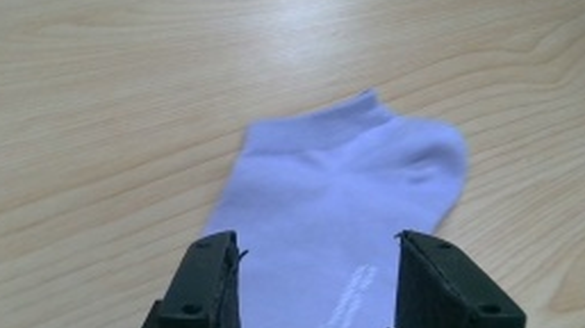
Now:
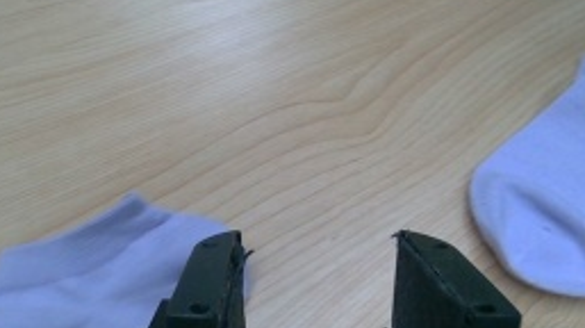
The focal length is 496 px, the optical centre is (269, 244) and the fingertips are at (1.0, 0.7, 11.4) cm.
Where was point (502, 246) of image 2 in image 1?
out of view
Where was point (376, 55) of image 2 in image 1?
[557, 20]
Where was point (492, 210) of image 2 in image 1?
out of view
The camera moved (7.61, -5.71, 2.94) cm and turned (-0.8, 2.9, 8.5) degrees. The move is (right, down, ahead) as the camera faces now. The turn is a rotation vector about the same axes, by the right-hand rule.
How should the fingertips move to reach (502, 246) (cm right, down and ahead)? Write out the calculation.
Same point in image 1: out of view, so can't triangulate
Estimated depth ≈ 19.8 cm
Right of the camera = (x - centre x) * depth / focal length = (502 - 269) * 19.8 / 496 = 9.3 cm
Down from the camera = (y - centre y) * depth / focal length = (246 - 244) * 19.8 / 496 = 0.1 cm
From the fingertips = (right, down, depth) - fingertips = (9.3, 0.1, 19.8) - (1.0, 0.7, 11.4) = (8.3, -0.6, 8.4) cm
Would closing now pinch that exact spot? no
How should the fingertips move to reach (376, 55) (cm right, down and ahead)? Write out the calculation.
Same point in image 1: (557, 20)
Lens distortion: small
Without the rotation = (557, 20) rotated by (0.8, -2.9, -8.5) degrees = (491, -20)
Disparity in x = 491 - 376 = 115 px
Pixels from centre = 491 - 269 = 222 px
Depth = (focal length * move right - pixels from centre * move ahead) / disparity = (496 * 7.61 - 222 * 2.94) / 115 = (3774.56 - 652.68) / 115 = 3121.88 / 115 = 27.1 cm
Right of the camera = (x - centre x) * depth / focal length = (376 - 269) * 27.1 / 496 = 5.8 cm
Down from the camera = (y - centre y) * depth / focal length = (55 - 244) * 27.1 / 496 = -10.3 cm
From the fingertips = (right, down, depth) - fingertips = (5.8, -10.3, 27.1) - (1.0, 0.7, 11.4) = (4.8, -11.0, 15.7) cm
Would closing now pinch that exact spot? no
